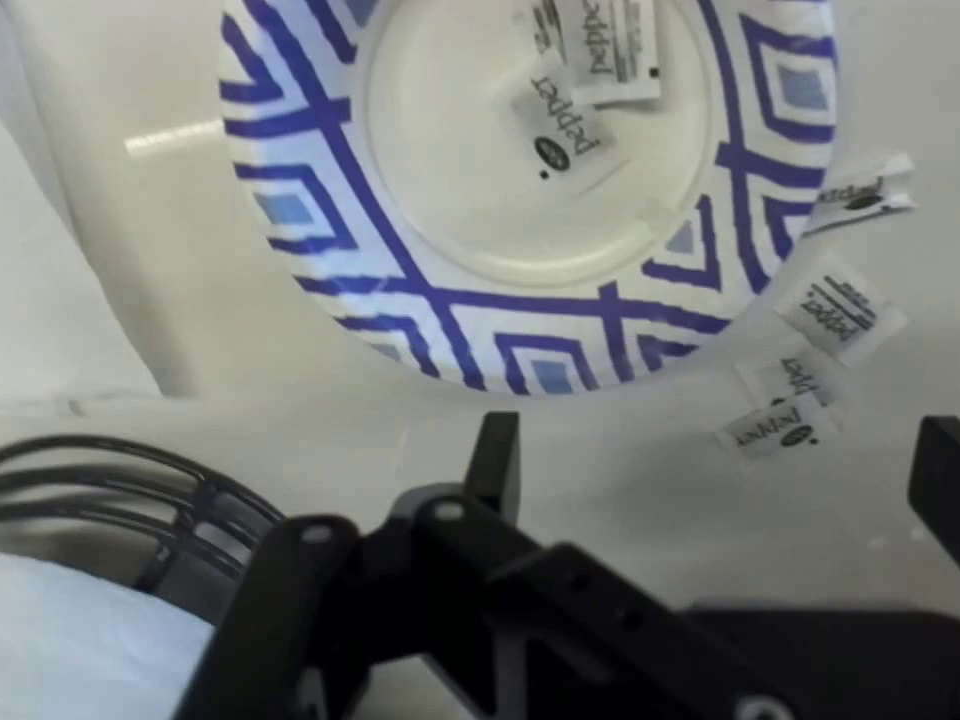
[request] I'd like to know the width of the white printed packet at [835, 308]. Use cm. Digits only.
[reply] 2.7
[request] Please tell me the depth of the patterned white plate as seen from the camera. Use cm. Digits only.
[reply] 22.0
